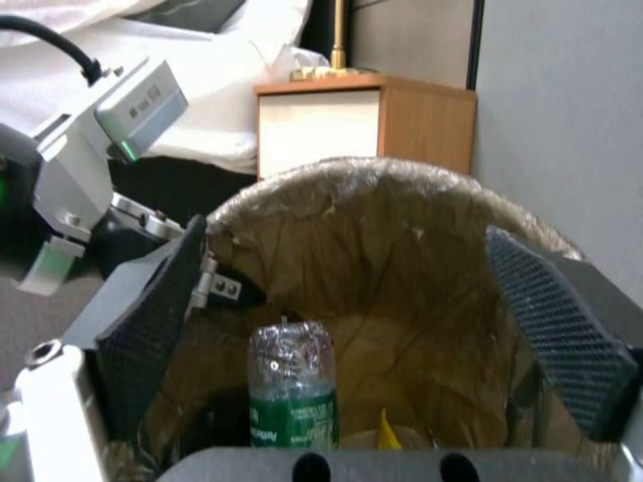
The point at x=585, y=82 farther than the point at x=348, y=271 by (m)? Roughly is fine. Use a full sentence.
Behind the point at x=348, y=271, at a greater camera distance, sits the point at x=585, y=82, by 0.29 meters.
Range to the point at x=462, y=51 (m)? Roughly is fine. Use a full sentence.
The distance between the camera and the point at x=462, y=51 comes out to 0.69 meters.
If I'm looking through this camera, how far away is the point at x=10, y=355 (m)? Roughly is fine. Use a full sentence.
The camera is separated from the point at x=10, y=355 by 0.59 meters.
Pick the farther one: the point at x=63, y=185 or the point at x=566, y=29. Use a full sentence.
Comparing the point at x=566, y=29 and the point at x=63, y=185, the more distant object is the point at x=566, y=29.
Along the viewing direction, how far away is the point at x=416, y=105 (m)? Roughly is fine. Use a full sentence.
From the viewpoint of this photo, the point at x=416, y=105 is 0.53 meters away.
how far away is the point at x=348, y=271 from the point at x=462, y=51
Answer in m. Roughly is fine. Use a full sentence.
The segment joining the point at x=462, y=51 and the point at x=348, y=271 has a length of 0.61 meters.
